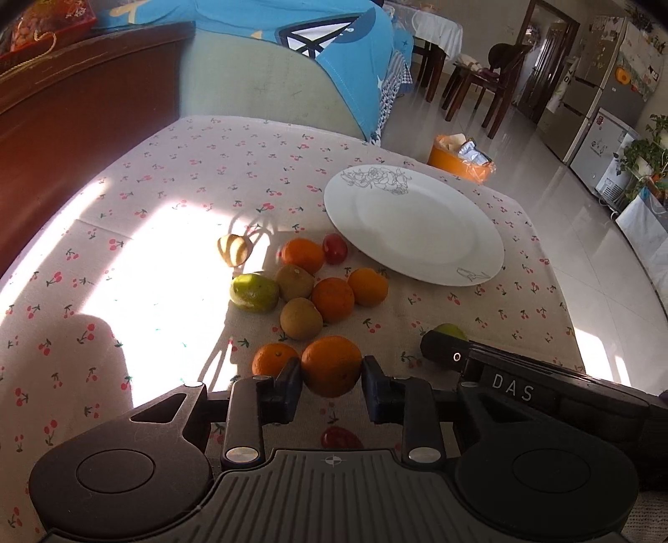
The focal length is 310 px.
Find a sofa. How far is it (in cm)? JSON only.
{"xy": [267, 84], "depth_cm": 37.4}
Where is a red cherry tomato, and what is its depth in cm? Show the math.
Location: (335, 247)
Opposite edges: (331, 233), (339, 264)
Size in pixels = √((339 − 331)² + (264 − 233)²) = 32 px
Actual size ≈ 2.8 cm
Distance = focal length × actual size / size in pixels = 310 × 2.8 / 32 = 27.1 cm
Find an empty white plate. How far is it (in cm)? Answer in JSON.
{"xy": [418, 226], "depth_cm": 31.8}
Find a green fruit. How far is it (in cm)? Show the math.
Location: (254, 293)
Opposite edges: (254, 273), (254, 313)
Size in pixels = 313 − 273 = 40 px
Actual size ≈ 2.7 cm
Distance = focal length × actual size / size in pixels = 310 × 2.7 / 40 = 20.9 cm
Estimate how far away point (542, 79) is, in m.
3.056
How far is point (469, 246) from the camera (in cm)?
31.1
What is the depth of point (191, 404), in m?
0.080
